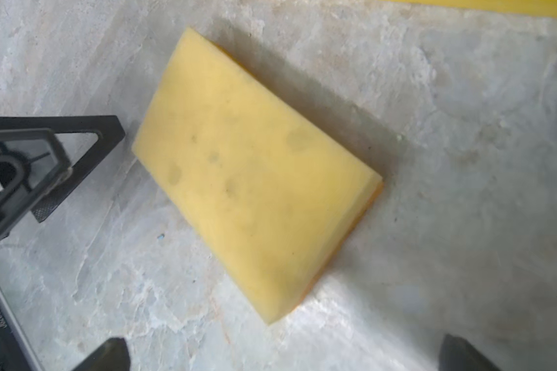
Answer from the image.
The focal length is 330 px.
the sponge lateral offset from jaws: Left: 1.2 cm.
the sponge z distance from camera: 13.5 cm.
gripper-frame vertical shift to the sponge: Up: 2.5 cm.
